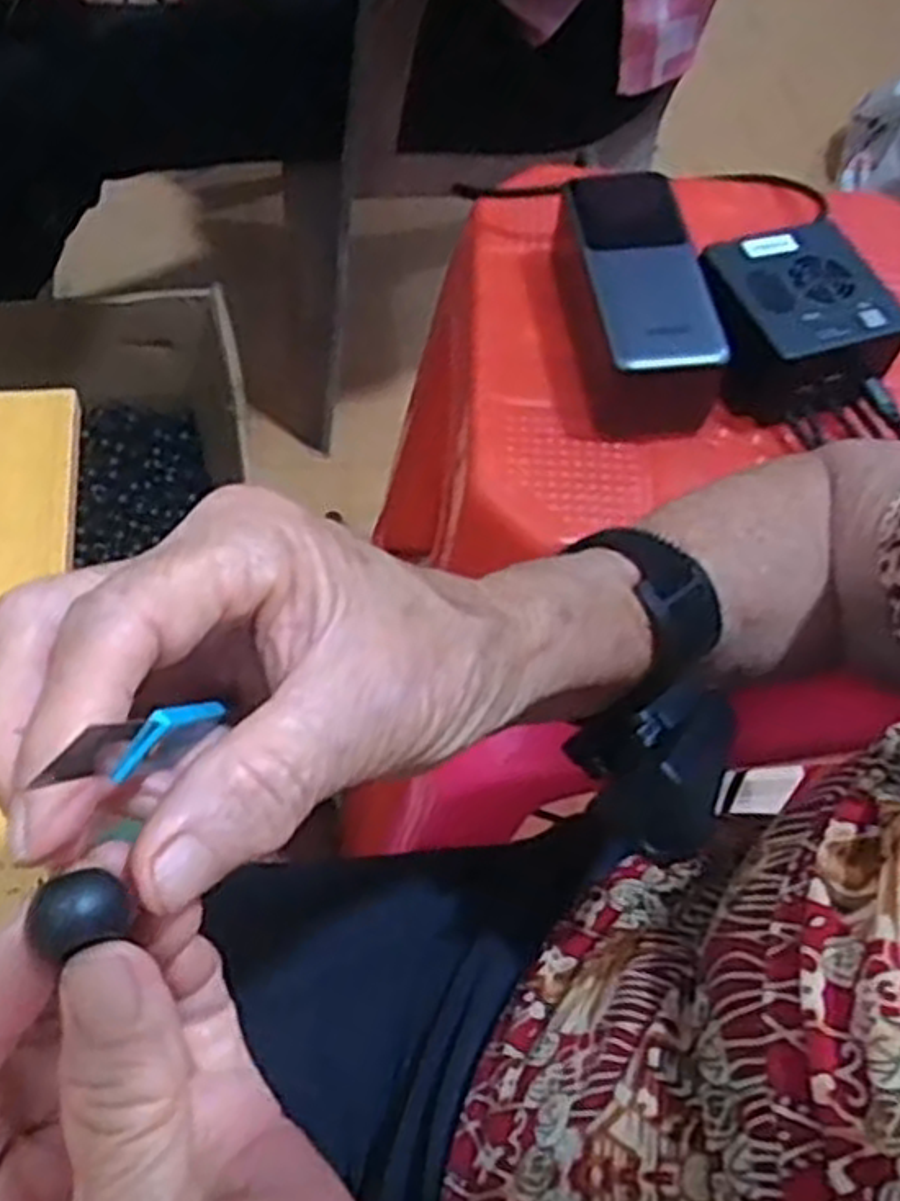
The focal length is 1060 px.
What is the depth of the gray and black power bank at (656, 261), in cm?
50.0
